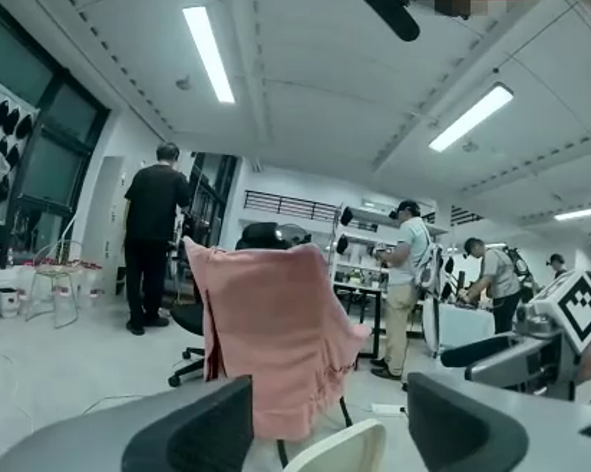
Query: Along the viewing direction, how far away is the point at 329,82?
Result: 228 cm.
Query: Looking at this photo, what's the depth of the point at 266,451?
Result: 68 cm.
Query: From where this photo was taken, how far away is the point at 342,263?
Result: 300 cm.
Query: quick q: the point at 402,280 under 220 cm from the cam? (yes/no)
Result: Yes.
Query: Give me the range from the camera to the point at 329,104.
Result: 264 cm.
